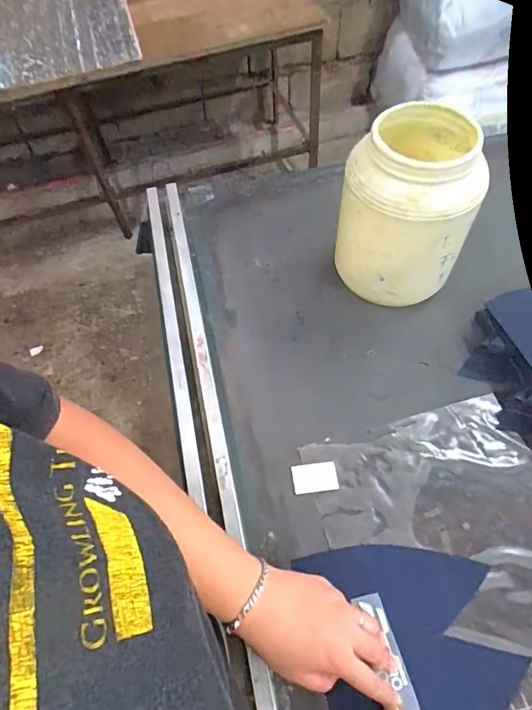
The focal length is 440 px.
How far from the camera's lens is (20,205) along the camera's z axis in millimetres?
1785

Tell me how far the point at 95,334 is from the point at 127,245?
42.9 cm

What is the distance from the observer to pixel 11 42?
1.214 meters

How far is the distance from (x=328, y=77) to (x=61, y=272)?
1.565 m

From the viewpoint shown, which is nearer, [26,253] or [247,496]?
[247,496]

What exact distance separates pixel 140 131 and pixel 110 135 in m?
0.154

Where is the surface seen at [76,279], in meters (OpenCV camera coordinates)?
(-0.761, -0.303, 1.789)

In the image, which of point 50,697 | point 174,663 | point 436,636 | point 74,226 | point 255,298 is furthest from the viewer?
point 74,226

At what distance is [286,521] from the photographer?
487mm

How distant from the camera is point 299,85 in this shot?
2.312 metres

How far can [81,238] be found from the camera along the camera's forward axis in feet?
5.985

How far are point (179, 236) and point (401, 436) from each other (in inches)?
17.71

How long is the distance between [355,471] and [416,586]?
126mm

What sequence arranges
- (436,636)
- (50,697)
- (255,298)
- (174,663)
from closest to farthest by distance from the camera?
(50,697) → (174,663) → (436,636) → (255,298)

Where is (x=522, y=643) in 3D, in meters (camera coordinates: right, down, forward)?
(0.242, 0.271, 0.418)

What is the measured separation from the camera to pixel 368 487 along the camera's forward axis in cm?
49.9

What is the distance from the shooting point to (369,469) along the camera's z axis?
1.675 ft

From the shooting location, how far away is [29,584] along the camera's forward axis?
15.1cm

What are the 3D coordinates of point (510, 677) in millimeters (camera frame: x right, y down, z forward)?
(222, 293, 403)

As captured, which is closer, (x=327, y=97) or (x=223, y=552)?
(x=223, y=552)

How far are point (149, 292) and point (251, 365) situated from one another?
127.3cm

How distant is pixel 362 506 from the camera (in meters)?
0.489
